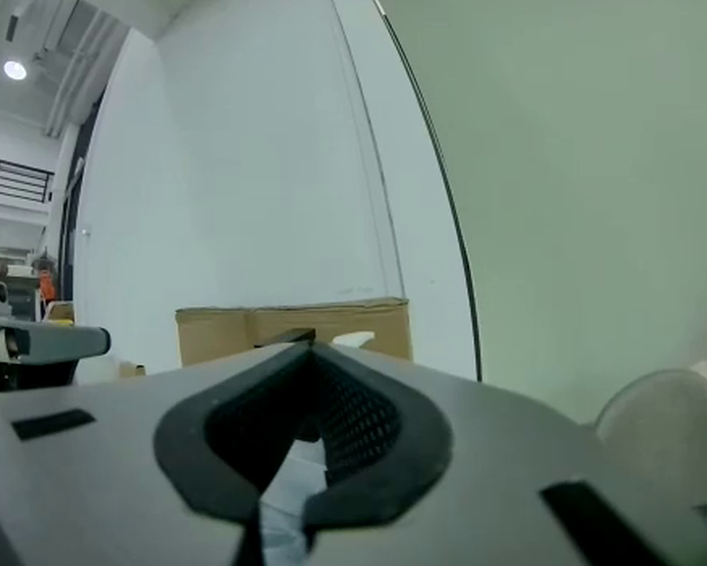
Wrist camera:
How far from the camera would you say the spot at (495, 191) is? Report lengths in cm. Maybe 50.0 centimetres.
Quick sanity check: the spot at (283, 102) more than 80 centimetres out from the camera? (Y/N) N
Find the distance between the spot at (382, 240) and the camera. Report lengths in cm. The spot at (382, 240) sits about 40.0 centimetres away.
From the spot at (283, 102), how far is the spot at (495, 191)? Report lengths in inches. roughly 21.4 inches
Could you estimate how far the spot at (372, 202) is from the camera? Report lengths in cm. Around 40.2 centimetres.
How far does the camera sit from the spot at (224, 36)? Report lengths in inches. The camera is 21.3 inches from the spot at (224, 36).
